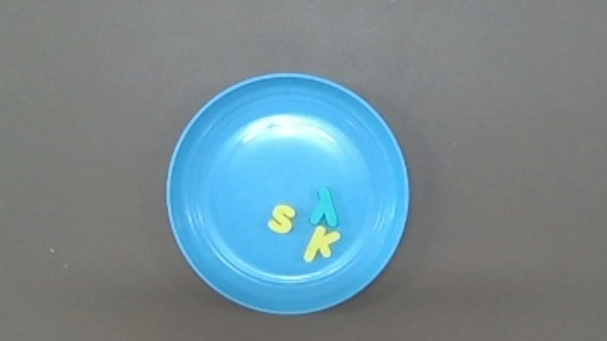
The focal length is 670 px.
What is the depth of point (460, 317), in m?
0.573
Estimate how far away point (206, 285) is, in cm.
57.6
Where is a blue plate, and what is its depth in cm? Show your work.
Position in the image: (288, 182)
Endpoints: (167, 193), (407, 193)
Span in pixels = 407 - 167 = 240 px
True span ≈ 19.6 cm
Depth = focal length · true span / span in pixels = 670 · 19.6 / 240 = 54.7 cm
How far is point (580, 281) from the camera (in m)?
0.567
